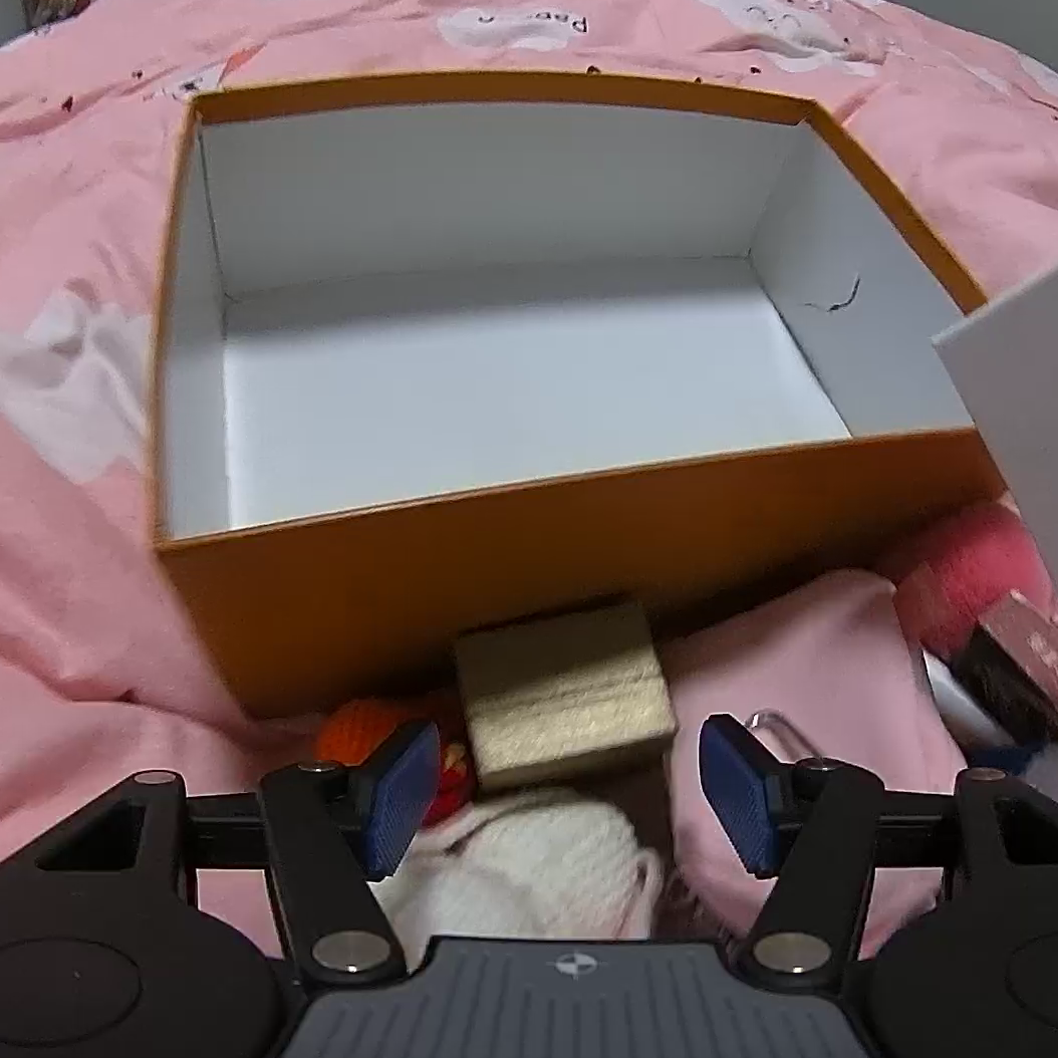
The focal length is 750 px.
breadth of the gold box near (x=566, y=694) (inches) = 2.3
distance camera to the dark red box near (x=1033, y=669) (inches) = 8.4
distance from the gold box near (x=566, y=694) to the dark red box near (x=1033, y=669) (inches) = 6.1
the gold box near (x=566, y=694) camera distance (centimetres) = 21.2
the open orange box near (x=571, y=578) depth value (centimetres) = 20.6
